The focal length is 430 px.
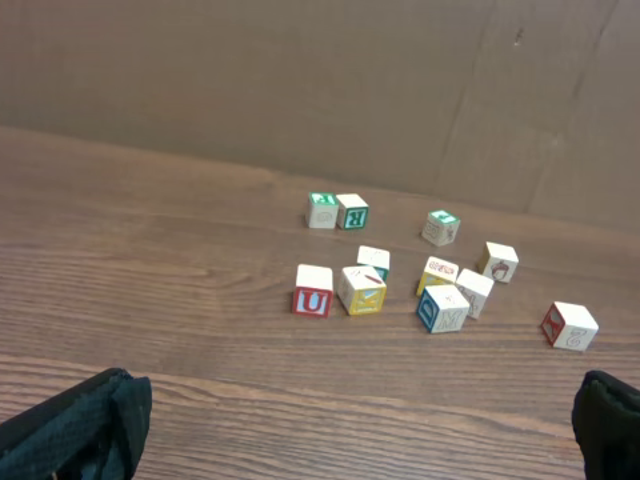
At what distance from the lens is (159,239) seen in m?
0.429

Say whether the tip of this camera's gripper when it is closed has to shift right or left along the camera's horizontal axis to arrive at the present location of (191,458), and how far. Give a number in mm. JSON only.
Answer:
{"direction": "left", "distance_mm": 77}

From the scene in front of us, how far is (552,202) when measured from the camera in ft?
2.031

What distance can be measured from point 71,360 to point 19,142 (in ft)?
1.332

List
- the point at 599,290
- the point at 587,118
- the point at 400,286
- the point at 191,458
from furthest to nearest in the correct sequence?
the point at 587,118
the point at 599,290
the point at 400,286
the point at 191,458

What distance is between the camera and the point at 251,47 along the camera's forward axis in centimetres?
55.0

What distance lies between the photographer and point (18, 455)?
2.53 inches

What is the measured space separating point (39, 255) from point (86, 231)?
0.050 meters

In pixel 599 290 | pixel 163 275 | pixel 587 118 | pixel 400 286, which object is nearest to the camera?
pixel 163 275

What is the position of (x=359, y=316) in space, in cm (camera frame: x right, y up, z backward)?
(3.4, -6.6, -37.2)

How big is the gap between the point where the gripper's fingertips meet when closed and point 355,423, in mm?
204

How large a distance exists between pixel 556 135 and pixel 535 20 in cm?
15.2

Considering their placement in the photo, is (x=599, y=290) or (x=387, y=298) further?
(x=599, y=290)

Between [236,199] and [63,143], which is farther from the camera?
[63,143]

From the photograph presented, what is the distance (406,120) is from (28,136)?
1.637ft

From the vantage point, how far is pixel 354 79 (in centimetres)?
55.7

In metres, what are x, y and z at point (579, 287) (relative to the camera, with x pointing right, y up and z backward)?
(0.289, -0.053, -0.463)

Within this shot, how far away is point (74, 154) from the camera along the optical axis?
562 millimetres

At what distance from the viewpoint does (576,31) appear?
50.1 centimetres

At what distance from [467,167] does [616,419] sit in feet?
1.857

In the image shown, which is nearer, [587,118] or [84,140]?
[587,118]

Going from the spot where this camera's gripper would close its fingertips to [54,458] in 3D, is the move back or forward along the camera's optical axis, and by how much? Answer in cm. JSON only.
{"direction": "back", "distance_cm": 2.4}

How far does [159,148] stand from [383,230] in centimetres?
34.9

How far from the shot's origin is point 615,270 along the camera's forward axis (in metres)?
0.513

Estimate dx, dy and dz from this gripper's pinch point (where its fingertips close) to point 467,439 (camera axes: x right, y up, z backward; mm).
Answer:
(93, -98, -185)

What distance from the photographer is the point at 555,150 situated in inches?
22.77

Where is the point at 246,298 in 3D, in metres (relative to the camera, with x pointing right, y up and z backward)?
(-0.062, -0.049, -0.372)
